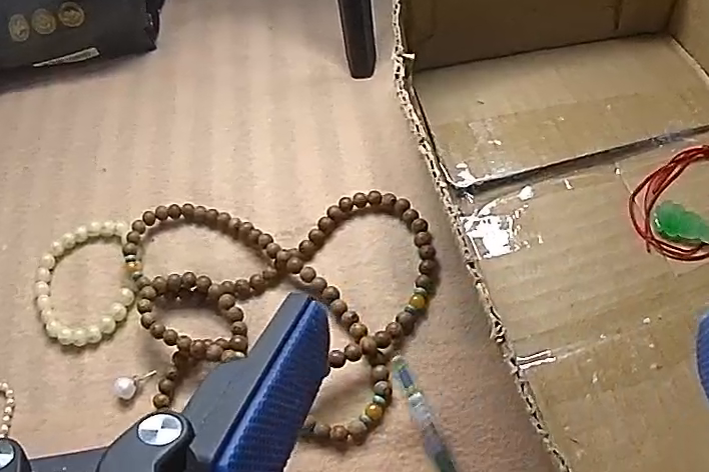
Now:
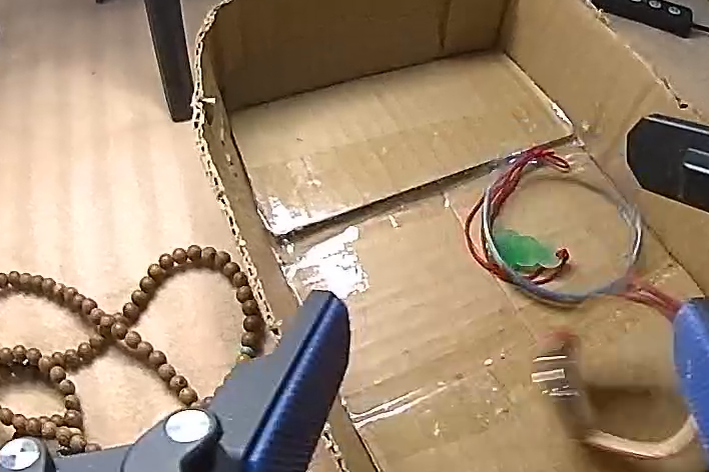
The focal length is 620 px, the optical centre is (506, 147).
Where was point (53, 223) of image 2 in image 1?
[230, 163]
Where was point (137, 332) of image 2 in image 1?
[312, 268]
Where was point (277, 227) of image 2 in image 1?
[459, 180]
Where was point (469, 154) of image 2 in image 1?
[638, 129]
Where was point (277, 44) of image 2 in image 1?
[464, 12]
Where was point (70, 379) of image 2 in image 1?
[239, 307]
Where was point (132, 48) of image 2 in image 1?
[310, 8]
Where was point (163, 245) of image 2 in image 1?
[343, 189]
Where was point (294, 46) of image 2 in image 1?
[480, 15]
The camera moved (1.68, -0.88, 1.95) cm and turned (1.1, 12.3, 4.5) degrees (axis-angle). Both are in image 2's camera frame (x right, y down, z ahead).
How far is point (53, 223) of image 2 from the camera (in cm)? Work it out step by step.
In image 1: (230, 163)
Lens distortion: too large to triangulate
Estimated depth ≈ 21.9 cm
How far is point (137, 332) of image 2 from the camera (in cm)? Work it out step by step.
In image 1: (312, 268)
Lens distortion: too large to triangulate
Estimated depth ≈ 19.9 cm
